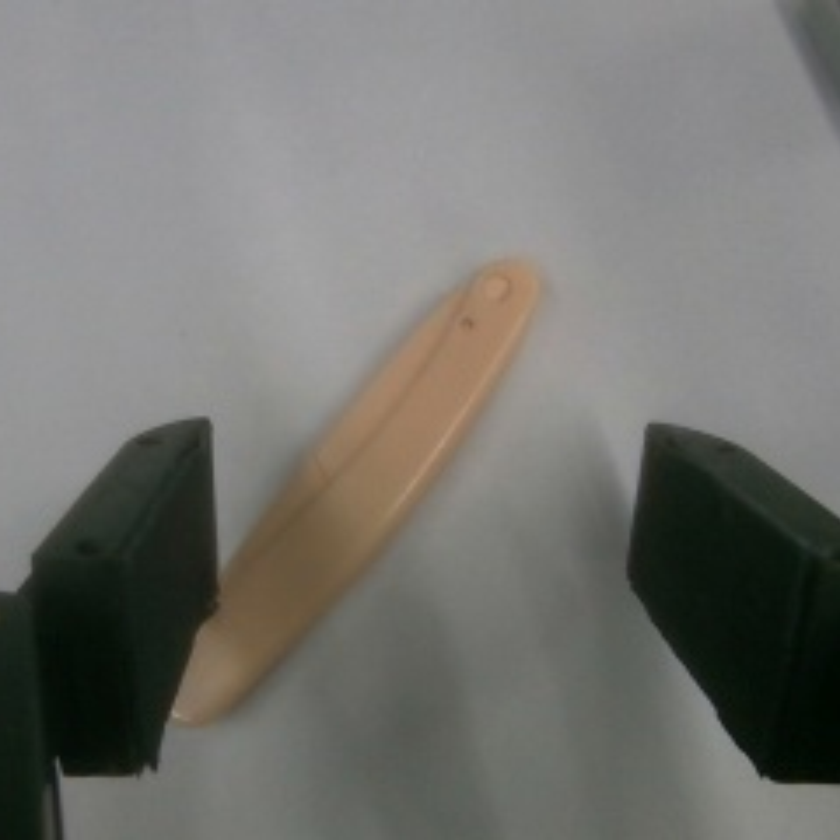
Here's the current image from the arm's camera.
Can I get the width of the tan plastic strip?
17 millimeters

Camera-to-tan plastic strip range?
110 millimeters

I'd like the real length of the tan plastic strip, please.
84 millimeters

